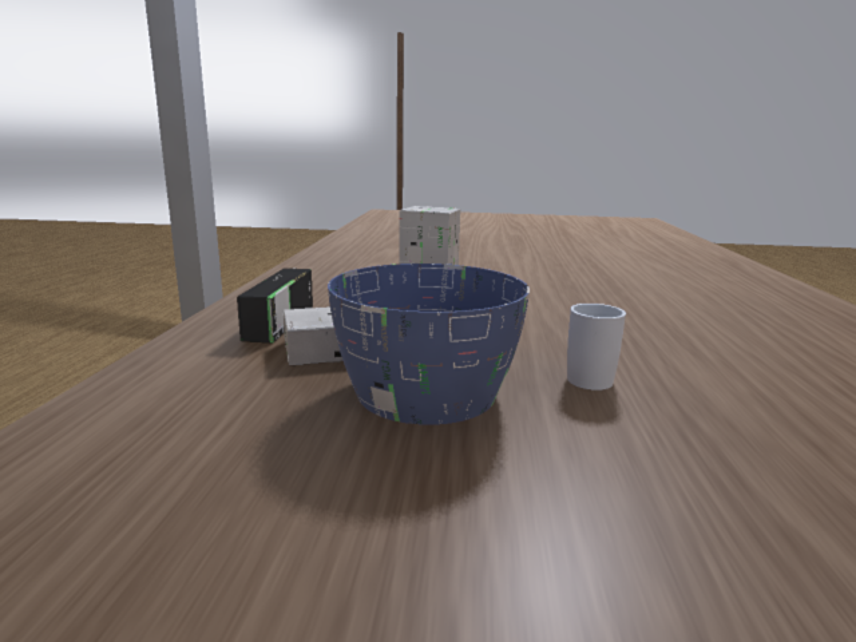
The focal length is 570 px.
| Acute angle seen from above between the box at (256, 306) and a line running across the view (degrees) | 84 |
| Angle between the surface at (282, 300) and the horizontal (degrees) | 89 |
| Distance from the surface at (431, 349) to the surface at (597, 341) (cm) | 11.7 |
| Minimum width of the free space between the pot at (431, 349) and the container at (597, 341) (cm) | 3.6 |
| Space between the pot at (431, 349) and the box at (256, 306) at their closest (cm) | 8.4 |
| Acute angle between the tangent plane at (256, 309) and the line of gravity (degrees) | 0 |
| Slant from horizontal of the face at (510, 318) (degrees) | 85 |
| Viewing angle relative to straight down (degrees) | 72 |
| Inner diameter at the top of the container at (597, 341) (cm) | 2.9 |
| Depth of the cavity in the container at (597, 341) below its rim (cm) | 4.4 |
